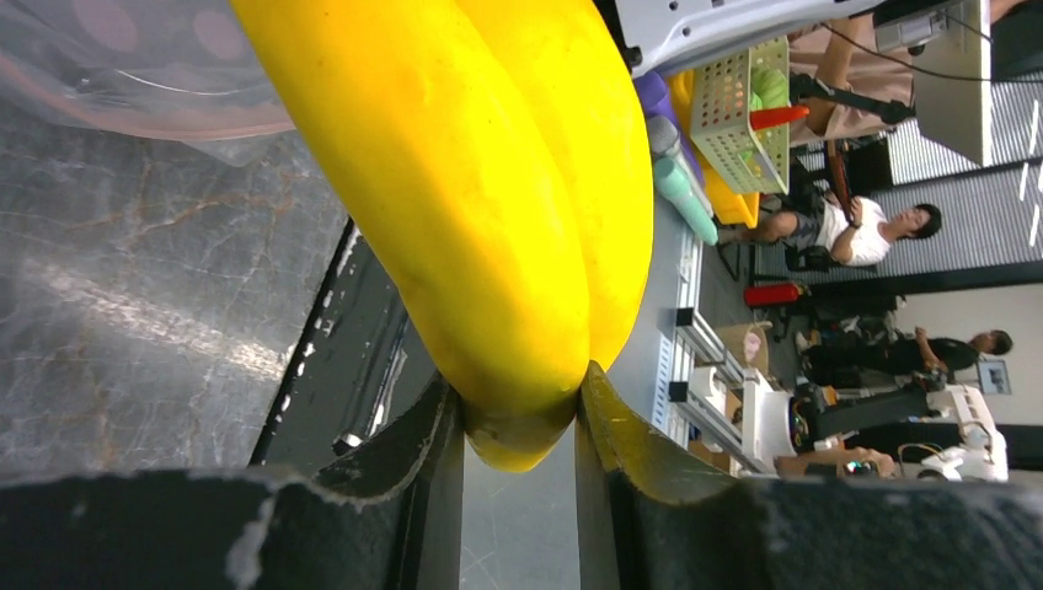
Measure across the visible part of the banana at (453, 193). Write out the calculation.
True size ≈ 3.5 cm
Opposite edges: (369, 241), (545, 143)
Size in pixels = √((545 - 369)² + (241 - 143)²) = 201 px
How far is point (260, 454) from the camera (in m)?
0.285
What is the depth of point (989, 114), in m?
0.778
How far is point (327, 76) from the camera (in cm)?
7.5
